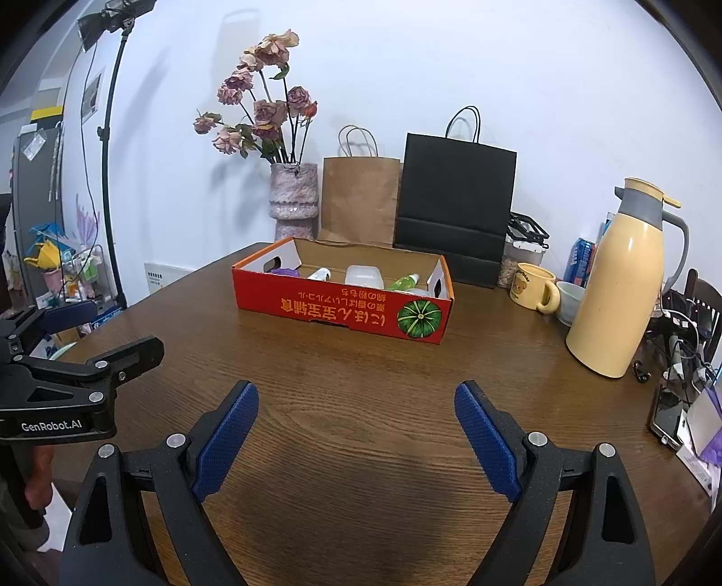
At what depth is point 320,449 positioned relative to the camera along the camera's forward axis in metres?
0.215

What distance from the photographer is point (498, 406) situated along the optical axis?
0.875 ft

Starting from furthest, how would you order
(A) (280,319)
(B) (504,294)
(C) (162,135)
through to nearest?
(C) (162,135) > (B) (504,294) > (A) (280,319)

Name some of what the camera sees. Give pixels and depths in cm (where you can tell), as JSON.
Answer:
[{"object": "bear mug", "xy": [533, 286], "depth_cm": 49.0}, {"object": "red cardboard box", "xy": [343, 311], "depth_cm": 38.1}, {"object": "bowl", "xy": [571, 300], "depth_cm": 42.1}, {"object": "yellow thermos jug", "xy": [618, 289]}, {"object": "phone", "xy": [668, 415]}]

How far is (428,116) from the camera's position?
563 mm

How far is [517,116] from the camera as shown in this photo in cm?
49.4

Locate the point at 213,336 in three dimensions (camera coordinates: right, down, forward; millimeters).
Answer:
(-200, 44, 349)

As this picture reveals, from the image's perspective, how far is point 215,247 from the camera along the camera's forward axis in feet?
2.954

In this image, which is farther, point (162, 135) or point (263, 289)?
point (162, 135)

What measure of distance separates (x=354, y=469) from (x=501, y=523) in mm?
132

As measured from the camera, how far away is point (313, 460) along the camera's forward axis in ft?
0.668

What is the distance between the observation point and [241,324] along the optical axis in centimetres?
38.3

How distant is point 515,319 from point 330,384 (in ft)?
1.212

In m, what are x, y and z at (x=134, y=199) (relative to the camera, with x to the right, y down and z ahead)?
(-1.058, -0.500, 0.925)

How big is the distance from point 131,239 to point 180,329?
1.167 m

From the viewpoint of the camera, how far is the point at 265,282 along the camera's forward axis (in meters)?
0.388

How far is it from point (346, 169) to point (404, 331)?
0.469 metres

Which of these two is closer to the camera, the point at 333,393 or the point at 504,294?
the point at 333,393
